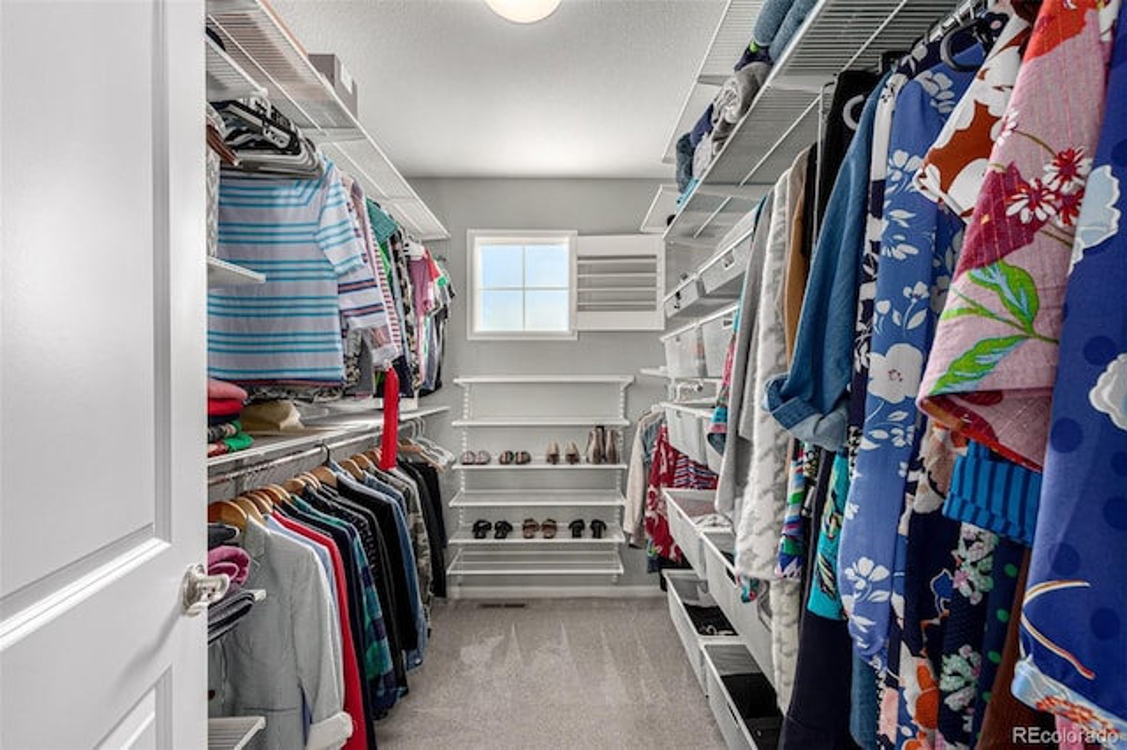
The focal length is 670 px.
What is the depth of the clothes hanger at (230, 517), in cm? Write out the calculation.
Edges: (207, 508), (247, 518)
True size across the line of sight ≈ 10.2 cm
Size in the image = √((247 - 207)² + (518 - 508)²) = 41 px
Depth = focal length · true size / size in the image = 670 · 10.2 / 41 = 166.7 cm
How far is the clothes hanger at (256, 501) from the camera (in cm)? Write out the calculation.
Edges: (237, 503), (275, 503)
True size across the line of sight ≈ 10.5 cm
Size in the image = 275 - 237 = 38 px
Depth = focal length · true size / size in the image = 670 · 10.5 / 38 = 185.1 cm
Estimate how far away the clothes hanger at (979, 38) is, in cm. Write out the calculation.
Edges: (969, 18), (969, 71)
True size across the line of sight ≈ 6.3 cm
Size in the image = 71 - 18 = 53 px
Depth = focal length · true size / size in the image = 670 · 6.3 / 53 = 79.6 cm
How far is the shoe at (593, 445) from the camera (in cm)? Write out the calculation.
Edges: (594, 426), (593, 464)
True size across the line of sight ≈ 22.1 cm
Size in the image = √((594 - 593)² + (464 - 426)²) = 38 px
Depth = focal length · true size / size in the image = 670 · 22.1 / 38 = 389.7 cm
